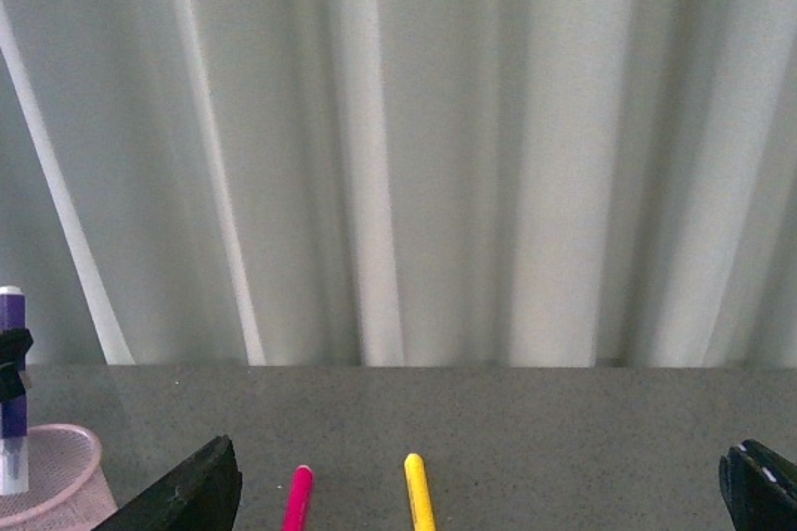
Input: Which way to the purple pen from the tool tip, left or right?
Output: Left.
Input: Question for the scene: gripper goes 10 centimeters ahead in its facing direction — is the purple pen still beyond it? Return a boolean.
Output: True
